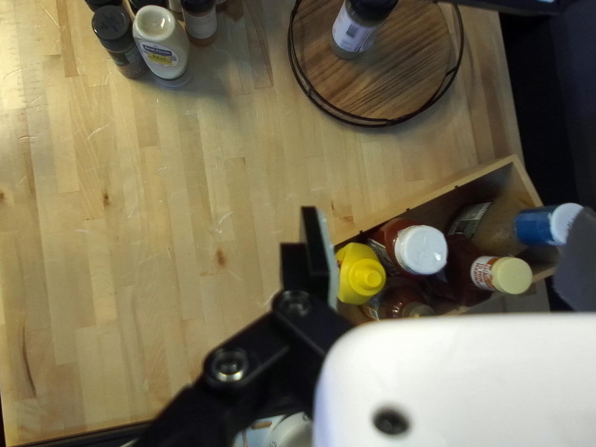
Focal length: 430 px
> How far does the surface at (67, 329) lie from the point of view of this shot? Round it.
22 inches
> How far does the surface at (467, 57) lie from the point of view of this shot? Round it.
26 inches
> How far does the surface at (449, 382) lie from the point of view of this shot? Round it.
3 inches
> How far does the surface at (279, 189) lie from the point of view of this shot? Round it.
24 inches
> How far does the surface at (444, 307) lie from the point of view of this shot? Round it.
21 inches
